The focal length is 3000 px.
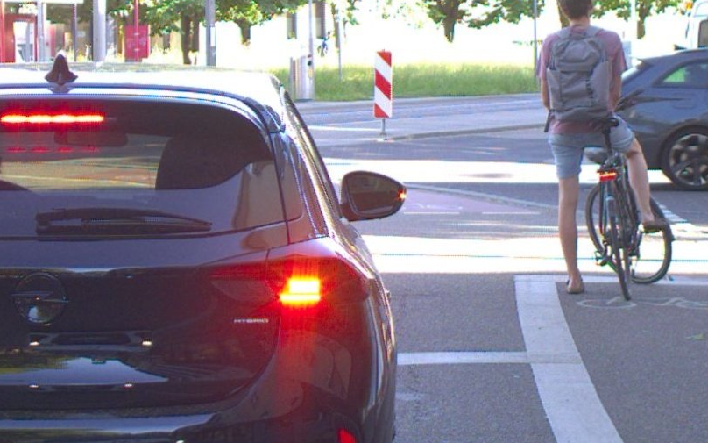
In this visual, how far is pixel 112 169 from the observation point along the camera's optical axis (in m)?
7.23

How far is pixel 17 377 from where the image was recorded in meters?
6.95

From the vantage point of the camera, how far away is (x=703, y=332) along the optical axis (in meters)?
15.9

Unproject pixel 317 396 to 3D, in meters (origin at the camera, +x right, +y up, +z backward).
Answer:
(-0.08, -0.40, -7.01)

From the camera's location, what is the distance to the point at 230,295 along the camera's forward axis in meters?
6.94

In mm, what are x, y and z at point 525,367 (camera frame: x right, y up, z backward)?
(794, -673, -14031)

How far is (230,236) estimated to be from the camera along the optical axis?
7.11 m

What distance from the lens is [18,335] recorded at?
22.7 feet

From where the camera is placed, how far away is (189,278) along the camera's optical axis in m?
6.98

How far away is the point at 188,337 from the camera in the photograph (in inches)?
274

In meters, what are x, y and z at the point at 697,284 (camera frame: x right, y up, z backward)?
(2.09, -0.38, -18.42)

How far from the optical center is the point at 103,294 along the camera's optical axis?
22.8ft
